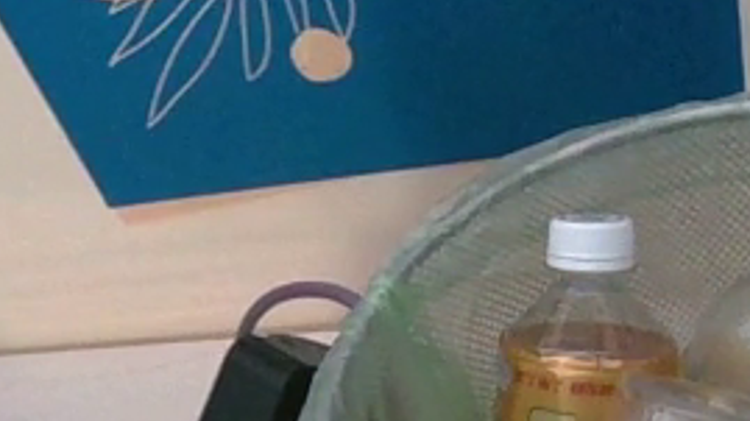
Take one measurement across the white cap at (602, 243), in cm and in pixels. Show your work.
Physical size ≈ 3.0 cm
Edges: (547, 243), (634, 243)
Size in the image = 634 - 547 = 87 px
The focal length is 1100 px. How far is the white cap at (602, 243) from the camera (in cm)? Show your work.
Distance = focal length × physical size / size in the image = 1100 × 3.0 / 87 = 37.9 cm
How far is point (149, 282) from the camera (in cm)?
80.3
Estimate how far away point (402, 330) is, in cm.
37.8
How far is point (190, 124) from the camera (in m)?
0.69
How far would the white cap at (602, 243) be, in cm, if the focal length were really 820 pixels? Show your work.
Distance = focal length × physical size / size in the image = 820 × 3.0 / 87 = 28.3 cm
